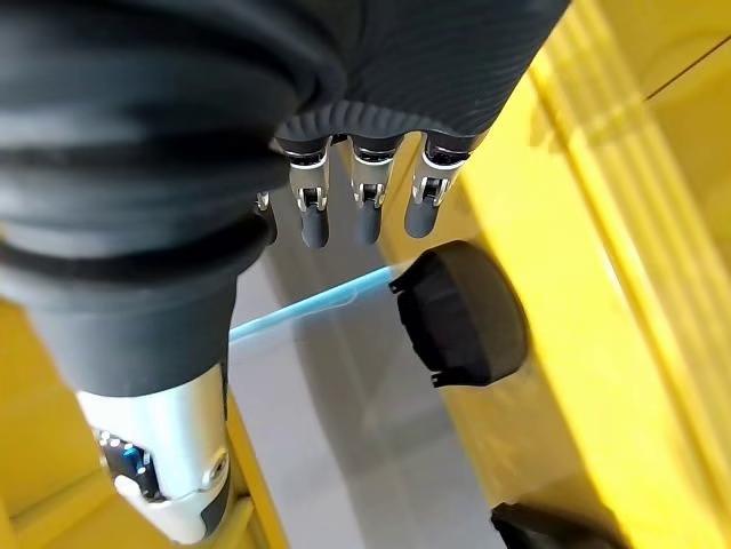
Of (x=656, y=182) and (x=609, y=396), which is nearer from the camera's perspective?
(x=656, y=182)

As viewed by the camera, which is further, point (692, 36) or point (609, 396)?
point (609, 396)

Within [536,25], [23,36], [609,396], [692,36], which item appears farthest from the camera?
[609,396]

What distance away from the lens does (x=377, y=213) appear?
0.593 feet

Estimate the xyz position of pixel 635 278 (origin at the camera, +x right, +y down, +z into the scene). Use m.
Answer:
(0.145, -0.007, 0.182)

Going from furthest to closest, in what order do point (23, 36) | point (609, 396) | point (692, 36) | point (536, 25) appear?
point (609, 396) > point (692, 36) > point (536, 25) > point (23, 36)

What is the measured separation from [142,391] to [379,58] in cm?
7.8

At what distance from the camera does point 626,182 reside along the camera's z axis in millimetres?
178

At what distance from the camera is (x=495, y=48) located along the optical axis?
69 millimetres

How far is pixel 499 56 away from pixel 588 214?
6.31 inches

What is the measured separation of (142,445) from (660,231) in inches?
8.96

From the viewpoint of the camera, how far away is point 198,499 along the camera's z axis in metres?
0.095

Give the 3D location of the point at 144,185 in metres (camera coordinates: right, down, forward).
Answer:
(-0.026, -0.014, 0.046)

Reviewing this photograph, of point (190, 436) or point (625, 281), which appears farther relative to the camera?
point (625, 281)

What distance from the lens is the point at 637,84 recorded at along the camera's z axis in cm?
17.2

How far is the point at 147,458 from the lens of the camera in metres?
0.083

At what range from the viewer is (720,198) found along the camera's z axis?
166 millimetres

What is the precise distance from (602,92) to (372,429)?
683 millimetres

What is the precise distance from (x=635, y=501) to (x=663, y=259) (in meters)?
0.159

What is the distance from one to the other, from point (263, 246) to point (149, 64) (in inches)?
1.28

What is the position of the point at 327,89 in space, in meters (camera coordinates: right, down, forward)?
(-0.004, -0.035, 0.063)

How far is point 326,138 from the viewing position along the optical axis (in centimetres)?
14.0

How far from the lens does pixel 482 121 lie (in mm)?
91
